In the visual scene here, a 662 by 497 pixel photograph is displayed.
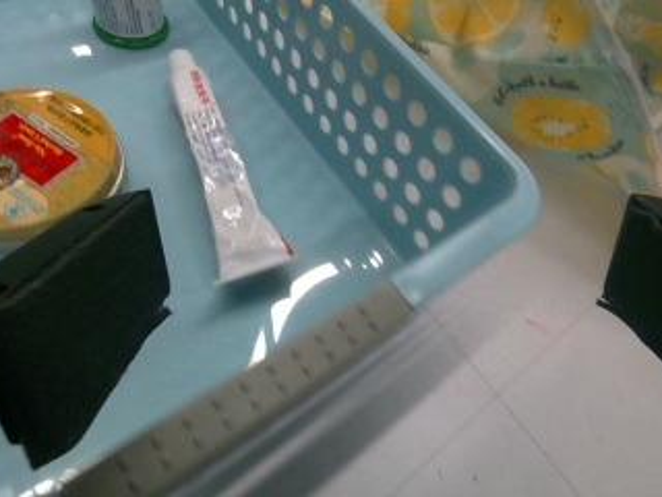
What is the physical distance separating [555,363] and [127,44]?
27.1 cm

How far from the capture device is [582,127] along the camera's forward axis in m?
0.209

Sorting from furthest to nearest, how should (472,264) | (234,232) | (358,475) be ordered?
(234,232)
(358,475)
(472,264)

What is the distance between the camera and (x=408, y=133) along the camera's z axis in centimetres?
17.1

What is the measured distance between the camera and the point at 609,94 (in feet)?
0.612

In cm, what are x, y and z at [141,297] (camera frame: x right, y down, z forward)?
(-3.2, 0.8, 7.7)

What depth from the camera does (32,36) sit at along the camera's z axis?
0.799ft

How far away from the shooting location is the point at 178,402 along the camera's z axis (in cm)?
16.9

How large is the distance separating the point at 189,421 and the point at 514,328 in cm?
16.1

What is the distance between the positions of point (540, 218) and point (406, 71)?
12.8 centimetres

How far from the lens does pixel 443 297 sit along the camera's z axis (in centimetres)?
20.8

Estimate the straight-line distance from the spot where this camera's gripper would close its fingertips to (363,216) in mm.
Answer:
111

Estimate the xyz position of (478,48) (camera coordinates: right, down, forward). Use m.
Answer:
(0.072, -0.097, 0.213)

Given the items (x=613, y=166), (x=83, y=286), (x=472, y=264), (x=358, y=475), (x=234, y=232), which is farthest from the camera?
(x=613, y=166)

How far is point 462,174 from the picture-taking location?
0.514 ft

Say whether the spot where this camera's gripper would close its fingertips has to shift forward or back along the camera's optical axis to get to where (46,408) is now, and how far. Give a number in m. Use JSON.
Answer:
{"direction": "back", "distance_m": 0.046}

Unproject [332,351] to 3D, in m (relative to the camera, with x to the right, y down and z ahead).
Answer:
(0.000, 0.023, 0.101)

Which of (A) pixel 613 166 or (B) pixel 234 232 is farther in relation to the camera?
(A) pixel 613 166

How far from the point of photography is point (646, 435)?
18.9 cm

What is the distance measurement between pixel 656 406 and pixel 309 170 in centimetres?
19.7

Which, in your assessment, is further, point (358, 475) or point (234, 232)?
point (234, 232)

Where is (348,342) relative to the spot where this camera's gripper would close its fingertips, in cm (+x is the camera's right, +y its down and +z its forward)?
(-0.7, 2.6, -0.4)

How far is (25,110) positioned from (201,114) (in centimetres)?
6.9

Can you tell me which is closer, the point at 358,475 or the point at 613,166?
the point at 358,475

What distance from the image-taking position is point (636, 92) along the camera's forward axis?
180mm

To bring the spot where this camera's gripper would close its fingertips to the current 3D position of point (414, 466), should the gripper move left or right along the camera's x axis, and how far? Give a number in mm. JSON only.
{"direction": "right", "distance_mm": 22}

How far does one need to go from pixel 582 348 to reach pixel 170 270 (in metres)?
0.191
